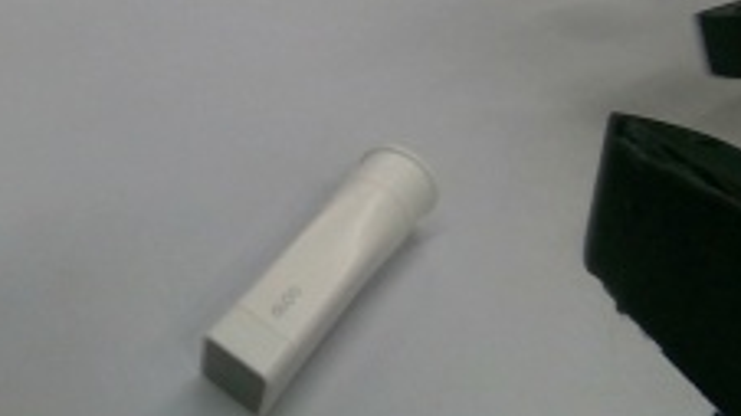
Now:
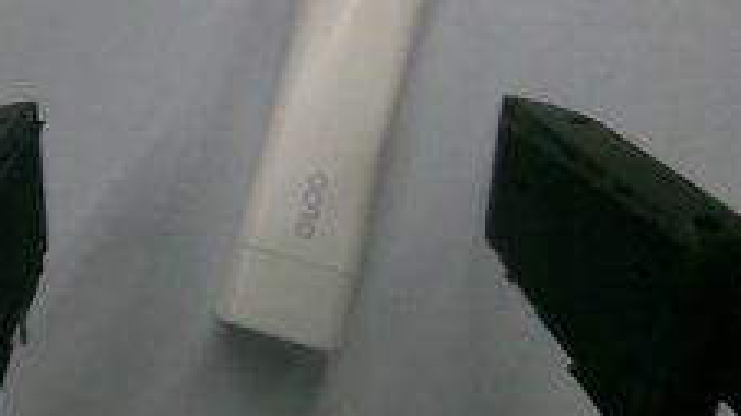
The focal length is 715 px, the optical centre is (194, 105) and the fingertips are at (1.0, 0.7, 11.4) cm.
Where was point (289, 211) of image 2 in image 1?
[271, 298]
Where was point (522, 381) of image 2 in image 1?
out of view
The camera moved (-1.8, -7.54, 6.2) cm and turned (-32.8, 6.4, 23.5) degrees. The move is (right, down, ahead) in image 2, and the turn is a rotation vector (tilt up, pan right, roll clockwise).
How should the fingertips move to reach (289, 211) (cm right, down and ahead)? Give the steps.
In image 1: (271, 298)
Lens distortion: small
With the camera's turn undone = (271, 298) rotated by (32.8, -6.4, -23.5) degrees = (177, -143)
Shift in y = -143 - 211 = -354 px
Pixels from centre = -143 - 105 = -248 px
Depth = (focal length * move down - pixels from centre * move ahead) / shift = (715 * (-7.54) - (-248) * 6.2) / (-354) = (-5391.1 - (-1537.6)) / (-354) = -3853.5 / (-354) = 10.9 cm
Right of the camera = (x - centre x) * depth / focal length = (289 - 194) * 10.9 / 715 = 1.4 cm
Down from the camera = (y - centre y) * depth / focal length = (211 - 105) * 10.9 / 715 = 1.6 cm
From the fingertips = (right, down, depth) - fingertips = (1.4, 1.6, 10.9) - (1.0, 0.7, 11.4) = (0.4, 0.9, -0.5) cm
Between the fingers? yes
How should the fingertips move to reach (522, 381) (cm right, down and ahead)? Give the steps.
In image 1: out of view, so can't triangulate
Estimated depth: about 11.9 cm
Right of the camera = (x - centre x) * depth / focal length = (522 - 194) * 11.9 / 715 = 5.5 cm
Down from the camera = (y - centre y) * depth / focal length = (381 - 105) * 11.9 / 715 = 4.6 cm
From the fingertips = (right, down, depth) - fingertips = (5.5, 4.6, 11.9) - (1.0, 0.7, 11.4) = (4.5, 3.9, 0.5) cm
Between the fingers? no
